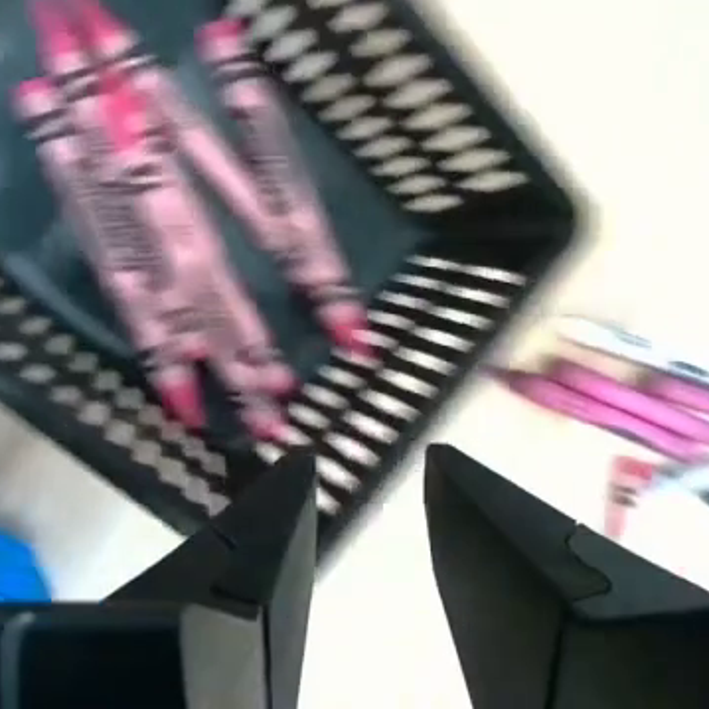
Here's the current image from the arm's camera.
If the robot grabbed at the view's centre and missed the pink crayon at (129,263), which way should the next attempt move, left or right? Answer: Left
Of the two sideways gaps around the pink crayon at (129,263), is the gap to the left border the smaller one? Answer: Yes
